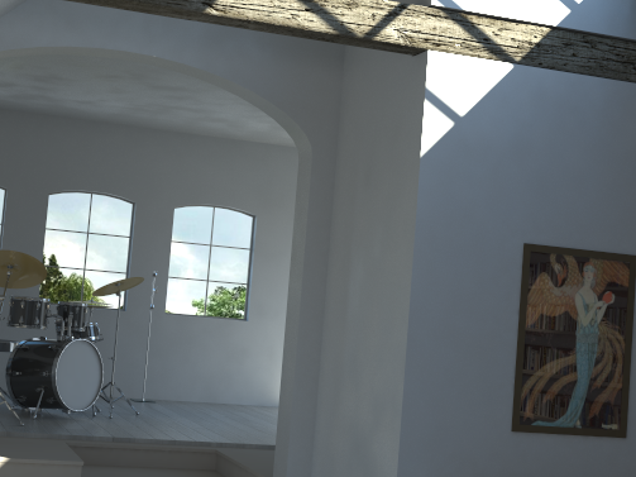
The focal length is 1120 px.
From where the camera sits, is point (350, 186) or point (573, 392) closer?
point (573, 392)

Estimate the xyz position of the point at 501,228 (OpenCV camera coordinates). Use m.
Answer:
(1.02, -0.06, 6.34)

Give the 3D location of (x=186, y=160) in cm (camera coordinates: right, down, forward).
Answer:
(-146, -87, 1232)

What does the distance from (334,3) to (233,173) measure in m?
6.56

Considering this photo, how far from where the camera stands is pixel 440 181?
6222 mm

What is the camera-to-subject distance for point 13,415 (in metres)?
9.37

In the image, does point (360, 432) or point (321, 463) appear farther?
point (321, 463)

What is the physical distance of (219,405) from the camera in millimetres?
12101

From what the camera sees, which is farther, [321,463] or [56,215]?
[56,215]

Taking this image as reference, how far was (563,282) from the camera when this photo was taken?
6.47m

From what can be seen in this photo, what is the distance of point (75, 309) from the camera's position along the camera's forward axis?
32.4 feet

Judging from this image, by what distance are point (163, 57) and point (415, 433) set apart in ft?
9.14

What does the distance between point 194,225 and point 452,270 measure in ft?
21.5

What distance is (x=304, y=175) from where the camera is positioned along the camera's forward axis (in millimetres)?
7433

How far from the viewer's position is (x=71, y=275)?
11.9m

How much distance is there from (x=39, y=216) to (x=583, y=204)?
270 inches

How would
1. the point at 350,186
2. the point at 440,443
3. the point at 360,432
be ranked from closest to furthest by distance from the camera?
1. the point at 440,443
2. the point at 360,432
3. the point at 350,186

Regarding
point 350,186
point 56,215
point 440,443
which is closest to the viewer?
point 440,443

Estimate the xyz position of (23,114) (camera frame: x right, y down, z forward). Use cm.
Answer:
(-313, -132, 1171)

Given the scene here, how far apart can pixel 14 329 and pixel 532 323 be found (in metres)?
6.83

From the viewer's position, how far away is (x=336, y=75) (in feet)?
24.3

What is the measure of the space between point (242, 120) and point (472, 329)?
5490 millimetres

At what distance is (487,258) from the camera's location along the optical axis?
6.31m
